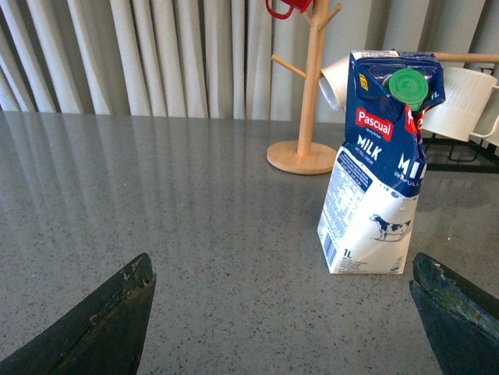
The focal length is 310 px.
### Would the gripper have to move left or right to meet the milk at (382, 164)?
right

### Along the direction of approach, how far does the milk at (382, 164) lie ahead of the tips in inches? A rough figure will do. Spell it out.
six inches

